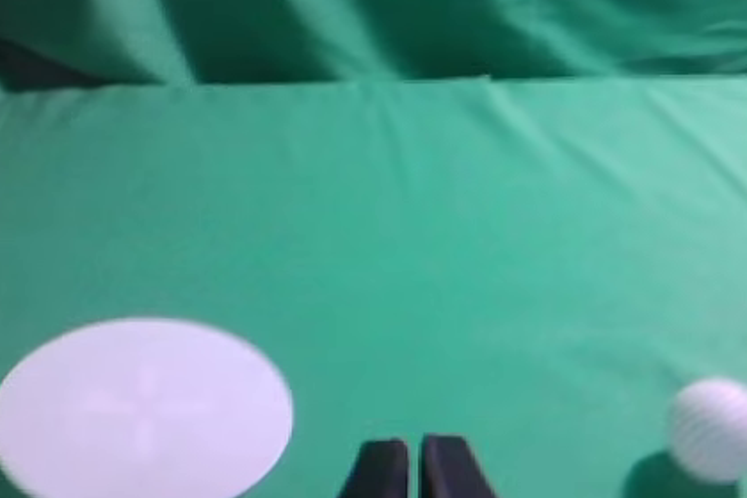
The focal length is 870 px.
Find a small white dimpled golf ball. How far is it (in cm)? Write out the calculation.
Position in the image: (721, 431)
Opposite edges: (721, 377), (721, 484)
Apparent size = 484 - 377 = 107 px
Physical size: about 4.2 cm
Distance from the camera = focal length * physical size / apparent size = 870 * 4.2 / 107 = 34.1 cm
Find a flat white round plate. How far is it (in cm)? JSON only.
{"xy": [143, 418], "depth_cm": 36.1}
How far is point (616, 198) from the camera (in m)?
0.569
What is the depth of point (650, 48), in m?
0.791
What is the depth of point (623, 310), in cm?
45.8
